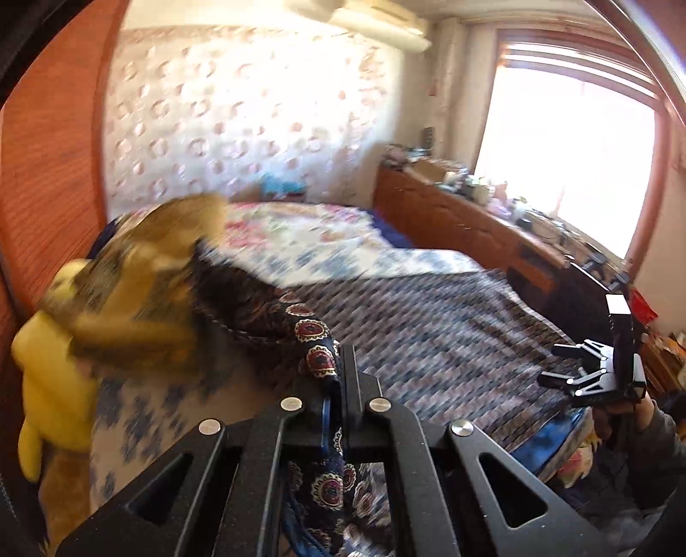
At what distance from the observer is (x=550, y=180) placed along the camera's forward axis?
1.289 m

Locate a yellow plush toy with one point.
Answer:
[47, 386]

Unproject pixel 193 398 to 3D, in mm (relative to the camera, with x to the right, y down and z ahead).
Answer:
(-126, 97, 194)

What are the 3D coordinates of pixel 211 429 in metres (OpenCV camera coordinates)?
(-0.037, 0.042, 0.064)

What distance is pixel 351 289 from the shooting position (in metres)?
0.377

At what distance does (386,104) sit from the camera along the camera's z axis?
1892 millimetres

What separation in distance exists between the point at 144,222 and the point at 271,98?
1.821 meters

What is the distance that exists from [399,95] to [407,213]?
45.37 inches

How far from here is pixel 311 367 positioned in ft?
0.320

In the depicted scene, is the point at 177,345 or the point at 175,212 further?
the point at 175,212

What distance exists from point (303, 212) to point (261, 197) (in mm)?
756

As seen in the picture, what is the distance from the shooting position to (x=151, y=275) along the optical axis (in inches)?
9.33

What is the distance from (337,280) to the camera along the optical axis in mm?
387

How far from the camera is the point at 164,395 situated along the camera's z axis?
0.612 feet

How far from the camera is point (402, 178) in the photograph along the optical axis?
79.03 inches

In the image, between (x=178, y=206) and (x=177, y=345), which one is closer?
(x=177, y=345)

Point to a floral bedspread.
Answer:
(309,240)

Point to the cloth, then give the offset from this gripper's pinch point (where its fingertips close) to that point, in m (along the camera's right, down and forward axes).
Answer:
[429, 326], offset (0.127, 0.017, 0.214)

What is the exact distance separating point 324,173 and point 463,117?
133.0 centimetres

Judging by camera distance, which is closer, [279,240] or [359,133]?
[279,240]
